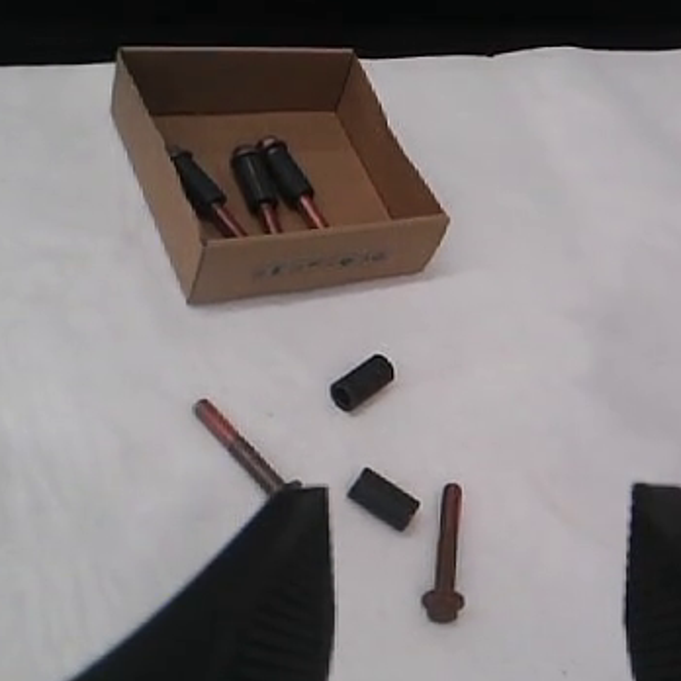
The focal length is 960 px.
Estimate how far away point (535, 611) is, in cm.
49.6
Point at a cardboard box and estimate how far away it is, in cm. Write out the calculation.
Position in the image: (204, 102)
Endpoints: (137, 179), (399, 144)
Apparent size = sqrt((399 - 137)**2 + (179 - 144)**2) = 264 px
Physical size ~ 16.1 cm
Depth = focal length * physical size / apparent size = 960 * 16.1 / 264 = 58.5 cm
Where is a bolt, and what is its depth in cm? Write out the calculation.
Position in the image: (443, 601)
Endpoints: (442, 503), (442, 623)
Apparent size = 623 - 503 = 120 px
Physical size ~ 6.2 cm
Depth = focal length * physical size / apparent size = 960 * 6.2 / 120 = 49.6 cm
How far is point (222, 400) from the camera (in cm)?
50.2
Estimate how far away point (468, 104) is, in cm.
74.0
